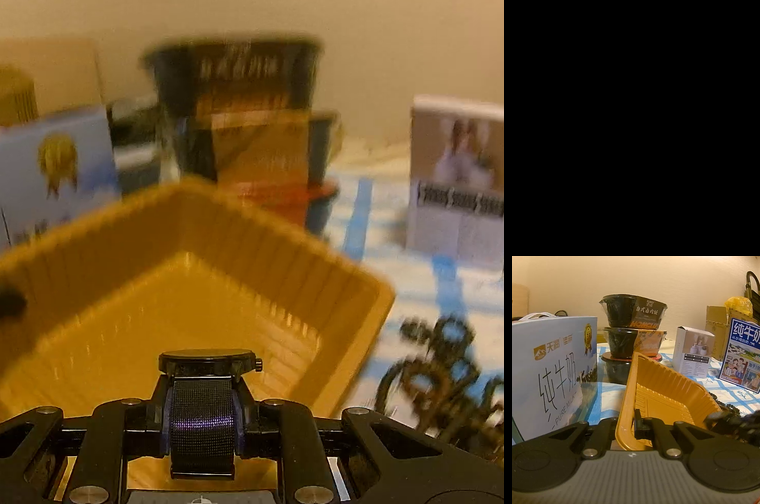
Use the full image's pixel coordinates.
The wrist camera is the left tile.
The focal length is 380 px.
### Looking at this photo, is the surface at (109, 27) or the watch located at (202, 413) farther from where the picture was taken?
surface at (109, 27)

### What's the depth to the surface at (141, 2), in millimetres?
1195

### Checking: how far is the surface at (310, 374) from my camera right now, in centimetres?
25.9

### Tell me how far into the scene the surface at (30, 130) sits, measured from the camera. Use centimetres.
29.6

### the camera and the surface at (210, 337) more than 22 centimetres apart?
Yes.

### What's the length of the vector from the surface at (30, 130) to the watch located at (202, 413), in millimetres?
316

